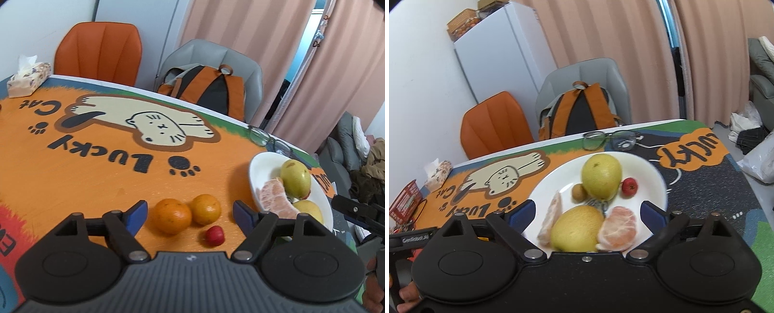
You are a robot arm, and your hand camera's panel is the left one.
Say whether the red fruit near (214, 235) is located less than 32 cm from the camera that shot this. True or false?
true

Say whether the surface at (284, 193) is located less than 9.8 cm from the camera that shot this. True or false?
false

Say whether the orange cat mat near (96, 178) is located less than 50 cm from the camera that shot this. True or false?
true

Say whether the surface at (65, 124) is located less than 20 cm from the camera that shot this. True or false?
false

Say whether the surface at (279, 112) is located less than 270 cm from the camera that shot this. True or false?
true

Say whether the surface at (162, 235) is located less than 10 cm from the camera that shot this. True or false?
false

